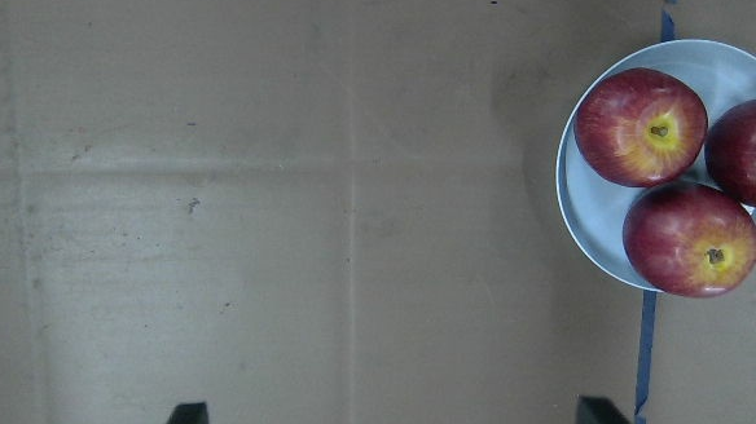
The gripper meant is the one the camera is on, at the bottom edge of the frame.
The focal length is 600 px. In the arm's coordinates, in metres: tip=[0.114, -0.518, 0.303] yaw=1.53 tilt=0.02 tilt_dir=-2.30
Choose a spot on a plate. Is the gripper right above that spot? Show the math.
Plate: pixel (717, 69)
Spot straight below the gripper: (368, 242)
Gap right in the picture: about 0.255 m
Gap up in the picture: about 0.128 m
Picture right, in the arm's axes = (cos(yaw), sin(yaw)) = (cos(1.53), sin(1.53)) = (0.041, 0.999)
Picture up, in the arm's axes = (-sin(yaw), cos(yaw)) = (-0.999, 0.041)
Move = gap right * picture right + gap up * picture up = 0.255 * (0.041, 0.999) + 0.128 * (-0.999, 0.041) = (-0.117, 0.260) m
New position = tip + move = (0.114, -0.518) + (-0.117, 0.260) = (-0.003, -0.258) m
Distance to move = sqrt((-0.117)^2 + 0.260^2) = 0.285 m
Lined up (within 0.02 m)? 0.285 >= 0.02, so no
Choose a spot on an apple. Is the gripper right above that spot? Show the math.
Apple: pixel (642, 120)
Spot straight below the gripper: (368, 242)
Gap right in the picture: about 0.173 m
Gap up in the picture: about 0.088 m
Picture right, in the arm's axes = (cos(yaw), sin(yaw)) = (cos(1.53), sin(1.53)) = (0.041, 0.999)
Picture up, in the arm's axes = (-sin(yaw), cos(yaw)) = (-0.999, 0.041)
Move = gap right * picture right + gap up * picture up = 0.173 * (0.041, 0.999) + 0.088 * (-0.999, 0.041) = (-0.081, 0.176) m
New position = tip + move = (0.114, -0.518) + (-0.081, 0.176) = (0.033, -0.342) m
Distance to move = sqrt((-0.081)^2 + 0.176^2) = 0.194 m
Lined up (within 0.02 m)? 0.194 >= 0.02, so no
